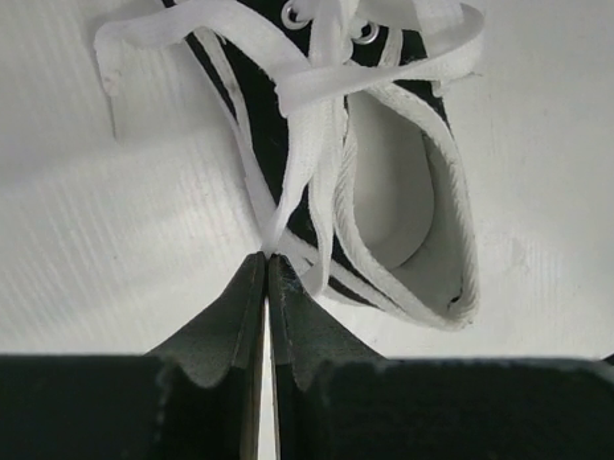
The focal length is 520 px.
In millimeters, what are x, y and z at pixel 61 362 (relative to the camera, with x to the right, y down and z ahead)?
(-16, 9, 33)

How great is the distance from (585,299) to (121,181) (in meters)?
0.294

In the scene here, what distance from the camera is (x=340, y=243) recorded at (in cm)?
16.6

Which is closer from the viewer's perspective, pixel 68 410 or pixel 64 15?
pixel 68 410

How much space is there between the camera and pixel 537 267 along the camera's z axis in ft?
1.031

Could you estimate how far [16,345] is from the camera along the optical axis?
214mm

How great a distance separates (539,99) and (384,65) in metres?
0.150

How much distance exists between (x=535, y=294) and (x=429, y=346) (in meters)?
0.075

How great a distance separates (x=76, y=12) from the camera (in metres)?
0.175

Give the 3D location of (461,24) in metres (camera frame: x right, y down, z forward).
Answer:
(0.045, -0.060, 0.152)

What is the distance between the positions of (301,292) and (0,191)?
0.458 ft

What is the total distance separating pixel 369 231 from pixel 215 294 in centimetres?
7.6

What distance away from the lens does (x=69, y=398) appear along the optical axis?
3.1 centimetres

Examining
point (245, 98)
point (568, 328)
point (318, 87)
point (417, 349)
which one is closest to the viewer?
point (318, 87)

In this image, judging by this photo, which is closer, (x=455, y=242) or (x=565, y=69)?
(x=455, y=242)

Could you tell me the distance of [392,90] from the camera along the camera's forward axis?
0.158 meters

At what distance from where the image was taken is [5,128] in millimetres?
181

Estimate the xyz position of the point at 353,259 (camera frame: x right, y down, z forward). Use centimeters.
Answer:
(1.5, 0.9, 16.6)

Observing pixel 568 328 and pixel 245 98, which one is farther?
pixel 568 328

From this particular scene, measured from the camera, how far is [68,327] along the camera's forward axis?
21.9cm

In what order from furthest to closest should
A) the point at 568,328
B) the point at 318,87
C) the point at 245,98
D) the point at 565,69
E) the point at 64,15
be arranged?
the point at 568,328 → the point at 565,69 → the point at 64,15 → the point at 245,98 → the point at 318,87

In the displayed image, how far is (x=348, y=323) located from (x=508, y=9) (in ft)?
0.560

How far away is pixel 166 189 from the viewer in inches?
8.34
